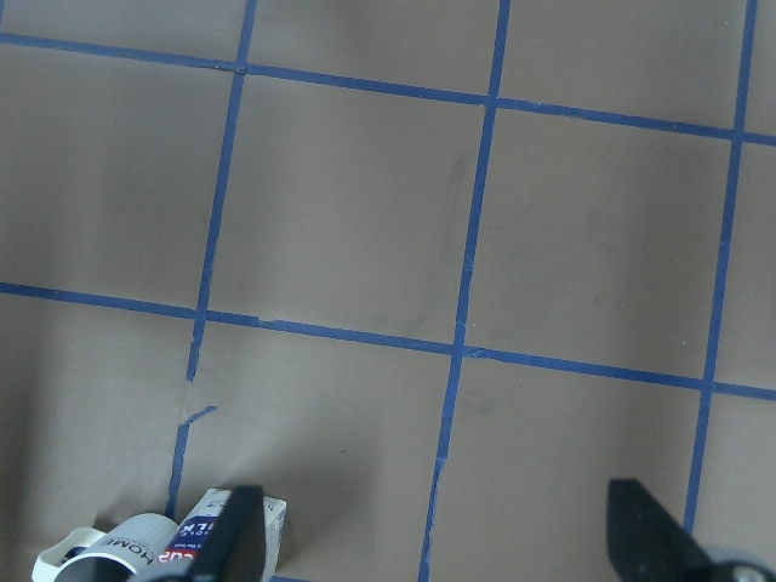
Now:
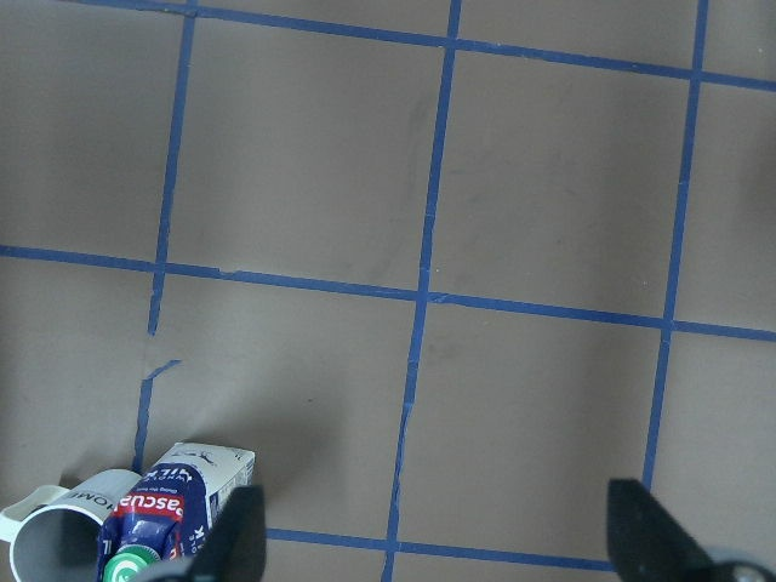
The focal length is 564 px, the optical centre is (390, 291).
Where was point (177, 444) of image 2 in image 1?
[210, 491]
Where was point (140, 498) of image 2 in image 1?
[178, 555]
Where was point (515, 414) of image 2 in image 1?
[550, 472]
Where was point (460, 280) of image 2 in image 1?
[496, 335]
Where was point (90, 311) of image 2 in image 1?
[131, 355]
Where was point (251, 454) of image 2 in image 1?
[283, 503]
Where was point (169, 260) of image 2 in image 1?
[210, 307]
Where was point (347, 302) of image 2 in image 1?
[382, 354]
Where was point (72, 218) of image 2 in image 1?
[118, 265]
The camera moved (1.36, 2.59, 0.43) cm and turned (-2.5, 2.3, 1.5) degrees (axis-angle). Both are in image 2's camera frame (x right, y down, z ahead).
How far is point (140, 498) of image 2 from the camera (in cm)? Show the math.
In image 1: (178, 555)
Lens distortion: small
Without the rotation = (178, 555) rotated by (2.5, -2.3, -1.5) degrees = (163, 535)
Parallax in y = 535 - 498 = 37 px
Pixels from centre = 535 - 291 = 244 px
Depth = (focal length * move down - pixels from centre * move ahead) / parallax = (564 * 2.59 - 244 * 0.43) / 37 = (1460.76 - 104.92) / 37 = 1355.84 / 37 = 36.6 cm
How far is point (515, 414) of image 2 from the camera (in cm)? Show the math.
In image 1: (550, 472)
Lens distortion: small
Without the rotation = (550, 472) rotated by (2.5, -2.3, -1.5) degrees = (528, 440)
Parallax in y = 440 - 414 = 26 px
Pixels from centre = 440 - 291 = 149 px
Depth = (focal length * move down - pixels from centre * move ahead) / parallax = (564 * 2.59 - 149 * 0.43) / 26 = (1460.76 - 64.07) / 26 = 1396.69 / 26 = 53.7 cm
